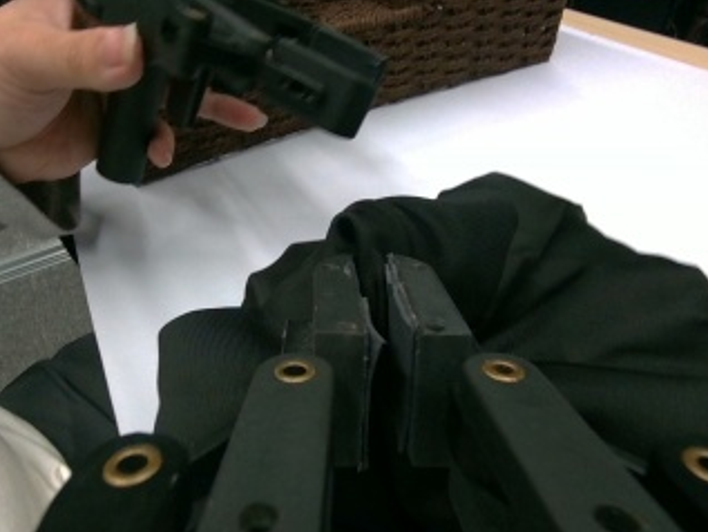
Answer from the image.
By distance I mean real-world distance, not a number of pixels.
What is the Euclidean distance between pixel 304,378 and pixel 481,428? Reply in plain English.
0.024 metres
Say the depth of pixel 481,428. Reply in plain English.
Depth: 0.064 metres.
pixel 508,385 vs pixel 184,99, which is further away
Reply in plain English.
That's pixel 184,99.
What's the range from the camera to pixel 43,276? Reply in plain English.
Around 1.204 metres.
Which is further into the scene, pixel 36,432 or pixel 304,378? Reply in plain English.
Pixel 36,432 is further.
Say the depth of pixel 266,110. Reply in plain English.
I'd estimate 0.340 metres.
If you measured straight from pixel 184,99 to pixel 508,385 with a ruler, what would you get? Reply in plain English.
Looks like 0.171 metres.
Judging from the image, how far is pixel 266,110 from pixel 43,276? Reply in plain English.
approx 1.145 metres
